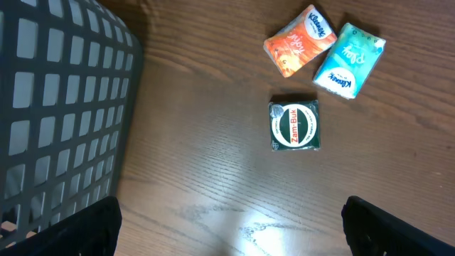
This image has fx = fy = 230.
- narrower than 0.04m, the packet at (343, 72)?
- Nope
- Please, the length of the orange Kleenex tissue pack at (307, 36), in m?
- 0.075m
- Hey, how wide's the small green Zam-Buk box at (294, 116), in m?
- 0.060m
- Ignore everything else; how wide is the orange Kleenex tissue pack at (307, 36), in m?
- 0.049m
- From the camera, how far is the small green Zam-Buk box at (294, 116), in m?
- 0.292m
